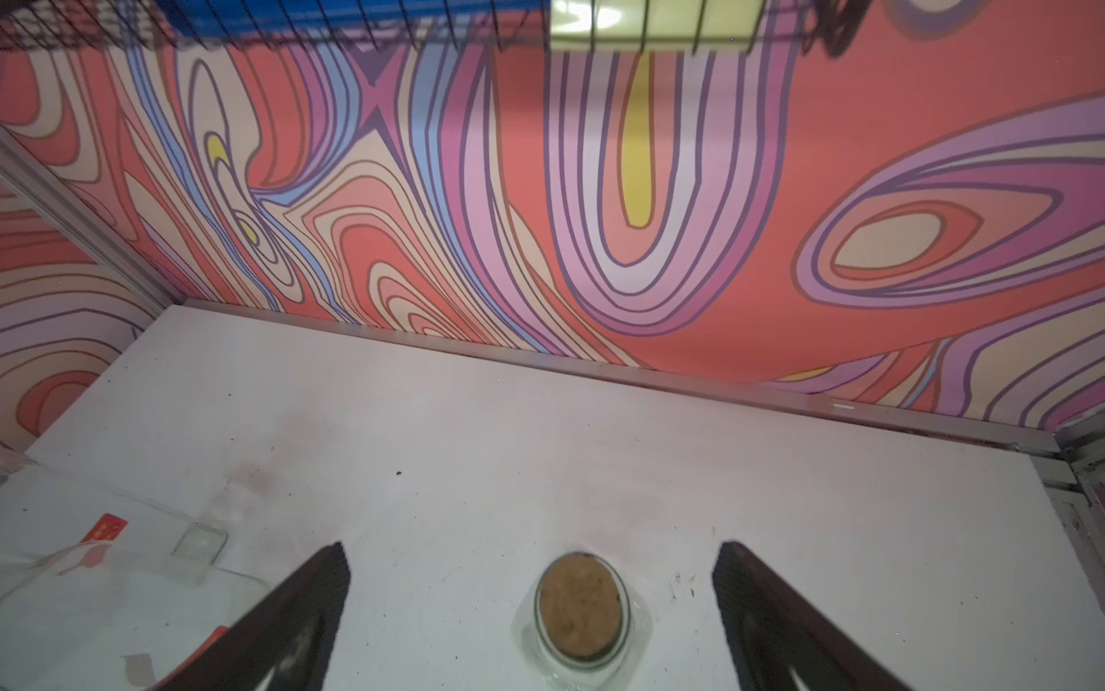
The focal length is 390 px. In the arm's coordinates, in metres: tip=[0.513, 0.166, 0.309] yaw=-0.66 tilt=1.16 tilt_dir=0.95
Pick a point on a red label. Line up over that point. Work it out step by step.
Red label: at (109, 526)
Where the gripper would land: (541, 583)
Gap right in the image: about -0.352 m
Gap up in the image: about 0.065 m
Image right, in the arm's axes = (cos(yaw), sin(yaw)) = (cos(-0.66), sin(-0.66)) = (0.790, -0.613)
Image up, in the arm's axes = (-sin(yaw), cos(yaw)) = (0.613, 0.790)
Move = gap right * image right + gap up * image up = -0.352 * (0.790, -0.613) + 0.065 * (0.613, 0.790) = (-0.238, 0.267) m
Target = tip + move = (0.513, 0.166) + (-0.238, 0.267) = (0.275, 0.433) m
Distance to move = sqrt((-0.238)^2 + 0.267^2) = 0.358 m
Lined up before the move (within 0.02 m)? 0.358 >= 0.02, so no
